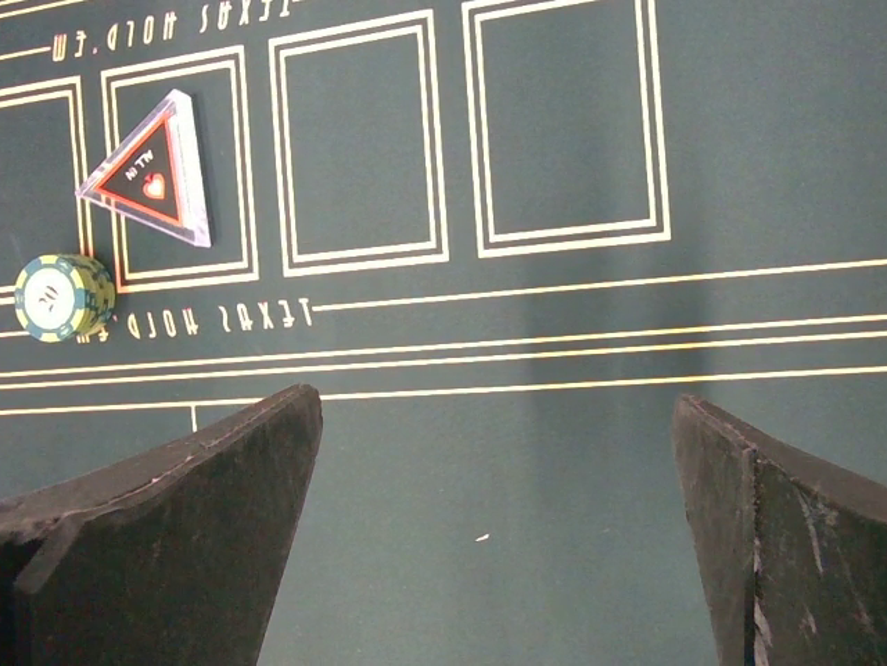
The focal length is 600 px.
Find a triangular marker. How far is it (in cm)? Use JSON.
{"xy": [144, 183], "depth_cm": 27.1}
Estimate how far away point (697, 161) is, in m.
0.231
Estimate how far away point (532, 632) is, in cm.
24.9
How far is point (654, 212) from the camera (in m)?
0.235
